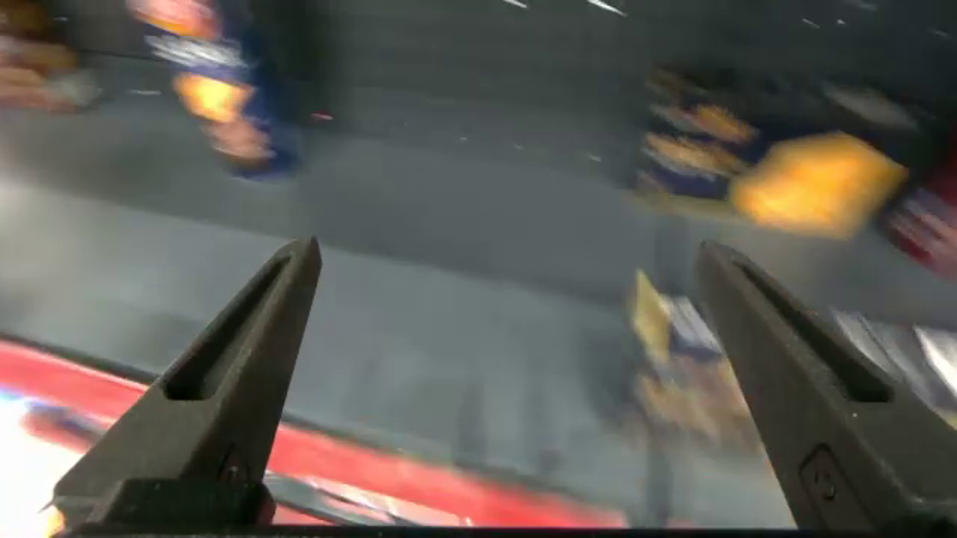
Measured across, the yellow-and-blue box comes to 114 millimetres.
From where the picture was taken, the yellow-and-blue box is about 374 millimetres away.
